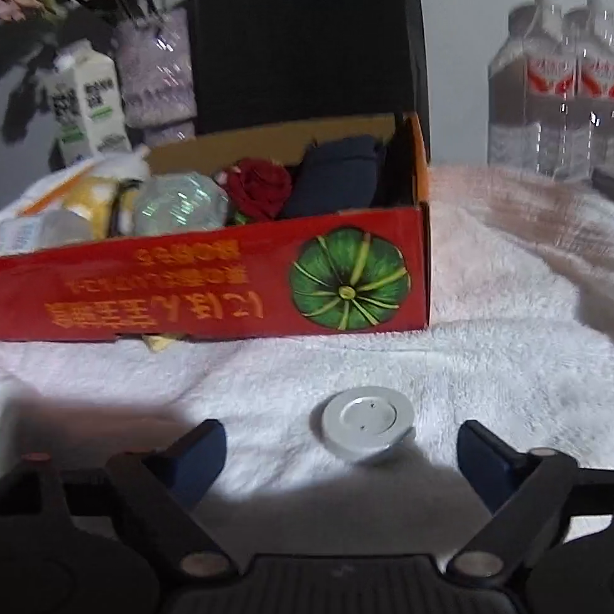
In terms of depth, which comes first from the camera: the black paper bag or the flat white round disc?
the flat white round disc
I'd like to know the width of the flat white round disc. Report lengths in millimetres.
approx. 38 mm
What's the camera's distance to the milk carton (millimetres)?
approx. 477 mm
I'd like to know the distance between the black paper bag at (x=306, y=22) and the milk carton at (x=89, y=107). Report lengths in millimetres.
approx. 291 mm
